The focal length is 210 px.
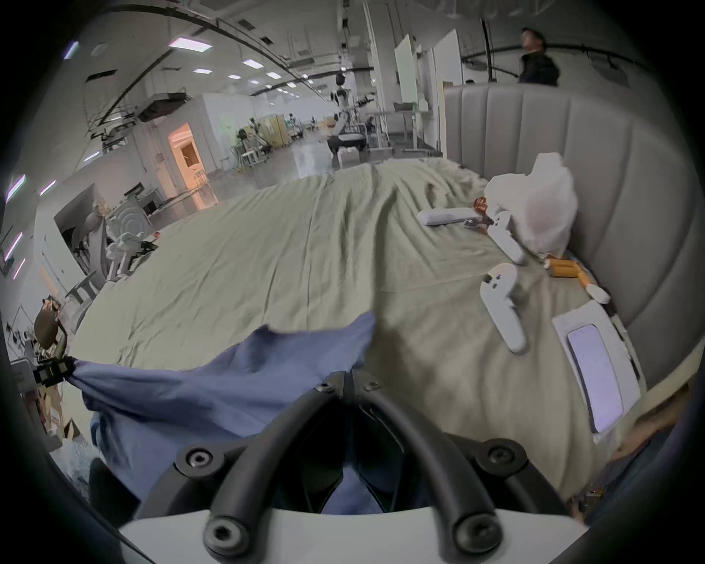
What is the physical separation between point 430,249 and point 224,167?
7379mm

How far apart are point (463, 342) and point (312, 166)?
3675 mm

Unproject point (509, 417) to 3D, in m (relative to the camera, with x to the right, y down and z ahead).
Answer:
(0.173, 0.149, 0.155)

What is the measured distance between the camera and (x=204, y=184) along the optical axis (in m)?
4.88

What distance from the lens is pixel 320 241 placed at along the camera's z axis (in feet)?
1.43

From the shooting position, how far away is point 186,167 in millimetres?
4727

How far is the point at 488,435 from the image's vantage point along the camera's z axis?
0.489ft

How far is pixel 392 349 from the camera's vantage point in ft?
0.81

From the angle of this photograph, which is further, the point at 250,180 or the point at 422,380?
the point at 250,180

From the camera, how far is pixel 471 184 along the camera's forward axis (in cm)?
54.1

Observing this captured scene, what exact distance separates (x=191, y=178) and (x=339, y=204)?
300.22 inches

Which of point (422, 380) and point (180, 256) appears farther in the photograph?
point (180, 256)

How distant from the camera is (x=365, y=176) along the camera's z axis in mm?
707

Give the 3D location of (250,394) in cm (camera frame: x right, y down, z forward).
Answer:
(-11.3, 12.4, 19.3)

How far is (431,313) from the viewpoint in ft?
0.89

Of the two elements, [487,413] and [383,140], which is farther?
[383,140]

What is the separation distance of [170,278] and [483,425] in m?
0.75

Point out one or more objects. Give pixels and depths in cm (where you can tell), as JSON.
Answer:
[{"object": "white bag", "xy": [538, 206]}, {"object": "grey headboard", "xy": [610, 172]}, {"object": "phone", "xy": [597, 373]}, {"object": "blue shirt", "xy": [228, 381], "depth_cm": 20.4}]
